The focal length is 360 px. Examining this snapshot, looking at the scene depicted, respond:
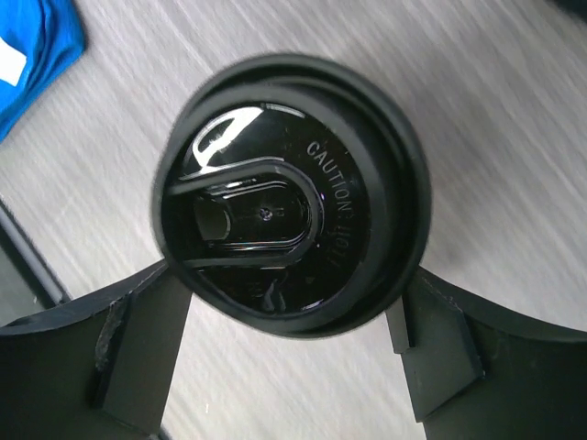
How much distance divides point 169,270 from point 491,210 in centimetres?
14.8

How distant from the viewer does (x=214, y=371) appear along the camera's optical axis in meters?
0.26

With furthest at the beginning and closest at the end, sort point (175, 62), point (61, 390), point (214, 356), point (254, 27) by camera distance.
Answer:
point (214, 356)
point (175, 62)
point (254, 27)
point (61, 390)

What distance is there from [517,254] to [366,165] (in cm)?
12.9

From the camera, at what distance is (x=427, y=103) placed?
0.17m

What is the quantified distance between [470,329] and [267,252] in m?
0.06

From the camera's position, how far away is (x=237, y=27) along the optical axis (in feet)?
0.64

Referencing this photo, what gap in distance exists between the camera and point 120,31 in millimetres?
223

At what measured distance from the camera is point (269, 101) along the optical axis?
0.09m

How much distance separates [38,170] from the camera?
28.0cm

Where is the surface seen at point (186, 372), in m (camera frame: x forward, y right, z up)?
(0.273, -0.083, -0.117)

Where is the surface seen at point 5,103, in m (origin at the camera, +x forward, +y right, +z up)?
(0.251, -0.204, 0.082)

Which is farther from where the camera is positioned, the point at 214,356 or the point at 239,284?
the point at 214,356

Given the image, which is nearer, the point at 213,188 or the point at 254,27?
the point at 213,188

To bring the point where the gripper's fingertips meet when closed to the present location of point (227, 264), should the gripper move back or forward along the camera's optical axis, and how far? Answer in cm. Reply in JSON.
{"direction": "back", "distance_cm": 4.3}

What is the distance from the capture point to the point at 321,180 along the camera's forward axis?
0.09 meters

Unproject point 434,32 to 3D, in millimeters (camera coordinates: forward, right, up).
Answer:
(163, 64, 86)

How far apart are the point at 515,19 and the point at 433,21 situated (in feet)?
0.11

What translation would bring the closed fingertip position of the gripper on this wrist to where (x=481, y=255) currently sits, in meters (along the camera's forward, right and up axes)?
(0.029, 0.096, 0.000)

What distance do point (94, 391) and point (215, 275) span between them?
1.67 inches

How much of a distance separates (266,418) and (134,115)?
22.7cm

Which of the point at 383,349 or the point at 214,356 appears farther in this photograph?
the point at 214,356

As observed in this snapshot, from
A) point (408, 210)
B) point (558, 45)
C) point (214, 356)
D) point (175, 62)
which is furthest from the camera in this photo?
point (214, 356)

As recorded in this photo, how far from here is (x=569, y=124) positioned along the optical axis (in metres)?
0.15

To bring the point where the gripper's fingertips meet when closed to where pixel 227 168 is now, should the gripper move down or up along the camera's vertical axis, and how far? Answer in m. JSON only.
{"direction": "up", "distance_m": 0.032}

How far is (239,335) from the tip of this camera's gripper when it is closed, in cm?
11.9

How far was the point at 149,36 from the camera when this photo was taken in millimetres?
217
